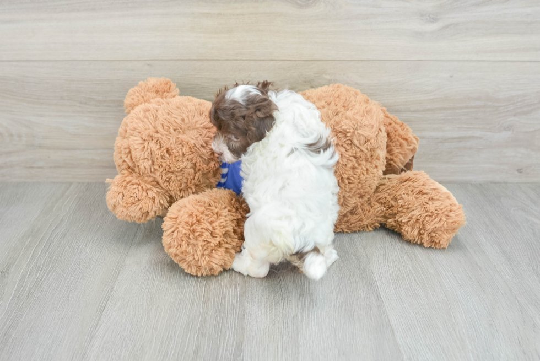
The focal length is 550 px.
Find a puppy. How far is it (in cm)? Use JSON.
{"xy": [280, 177], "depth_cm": 67.0}
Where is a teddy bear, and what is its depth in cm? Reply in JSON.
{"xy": [219, 215], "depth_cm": 73.6}
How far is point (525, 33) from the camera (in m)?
0.863
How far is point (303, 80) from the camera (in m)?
0.876
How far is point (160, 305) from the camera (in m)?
0.689
